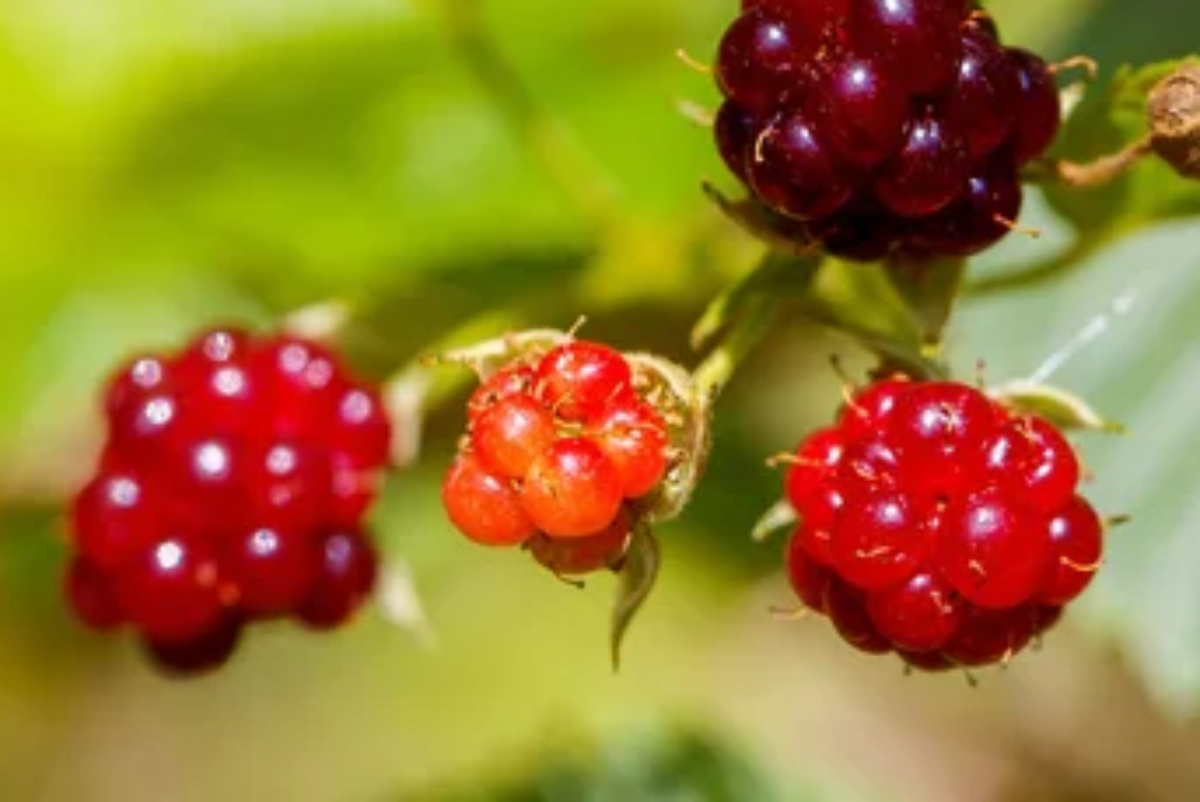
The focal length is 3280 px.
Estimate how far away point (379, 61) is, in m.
0.215
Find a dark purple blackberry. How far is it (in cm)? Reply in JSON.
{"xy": [879, 96], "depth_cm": 12.1}
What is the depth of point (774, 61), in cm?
12.3
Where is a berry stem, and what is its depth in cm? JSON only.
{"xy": [530, 113], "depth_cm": 16.5}
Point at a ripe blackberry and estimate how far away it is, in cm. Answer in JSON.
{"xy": [229, 495], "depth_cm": 13.9}
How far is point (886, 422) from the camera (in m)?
0.125
